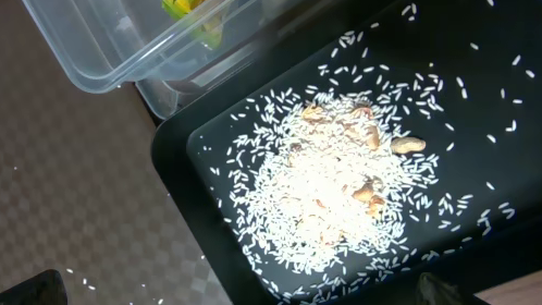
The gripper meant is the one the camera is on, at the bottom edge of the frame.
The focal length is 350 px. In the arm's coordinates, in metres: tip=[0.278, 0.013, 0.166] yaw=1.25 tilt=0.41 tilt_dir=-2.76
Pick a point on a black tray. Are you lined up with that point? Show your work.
Black tray: pixel (517, 27)
Spot straight below the gripper: (299, 194)
Gap right in the image ~ 0.128 m
Gap up in the image ~ 0.109 m
Image right, in the arm's axes = (cos(yaw), sin(yaw)) = (cos(1.25), sin(1.25)) = (0.315, 0.949)
Image up, in the arm's axes = (-sin(yaw), cos(yaw)) = (-0.949, 0.315)
Move = gap right * image right + gap up * image up = 0.128 * (0.315, 0.949) + 0.109 * (-0.949, 0.315) = (-0.063, 0.156) m
Goal = tip + move = (0.278, 0.013) + (-0.063, 0.156) = (0.215, 0.169) m
Distance to move = sqrt((-0.063)**2 + 0.156**2) = 0.168 m
Lined up (within 0.02 m)? 0.168 >= 0.02, so no
